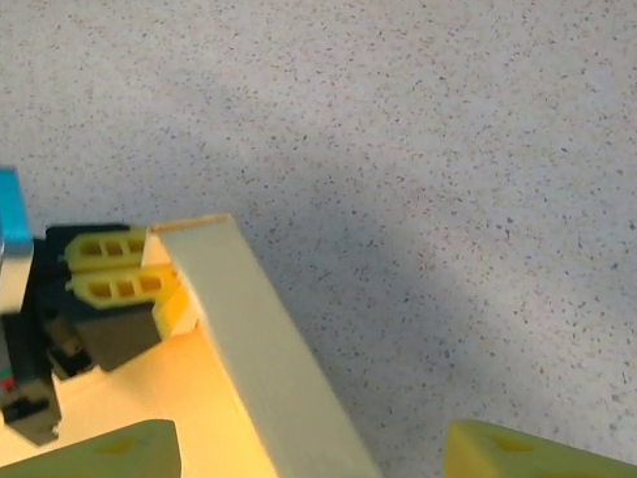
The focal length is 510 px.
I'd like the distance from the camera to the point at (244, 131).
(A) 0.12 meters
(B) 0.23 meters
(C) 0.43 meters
C
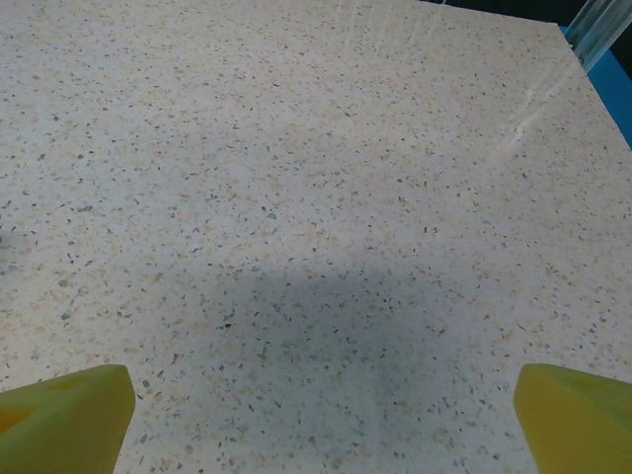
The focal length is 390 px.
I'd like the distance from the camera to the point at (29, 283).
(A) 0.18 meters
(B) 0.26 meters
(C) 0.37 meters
A
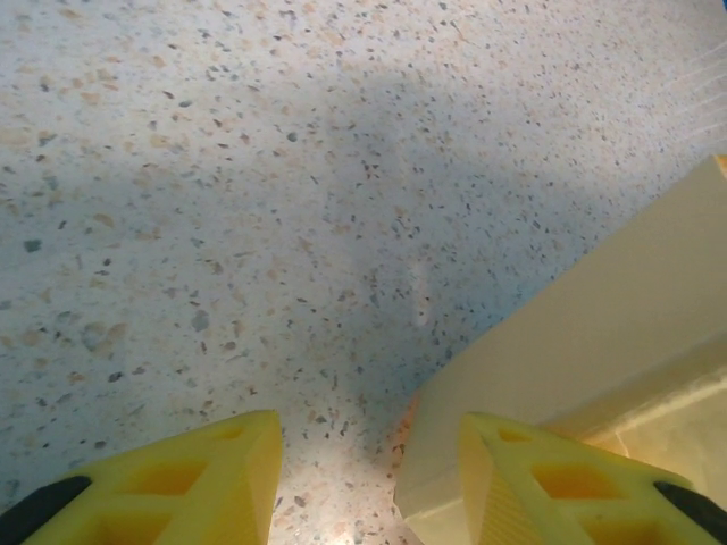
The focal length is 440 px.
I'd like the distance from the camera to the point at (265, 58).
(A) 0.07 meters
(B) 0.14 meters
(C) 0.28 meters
B
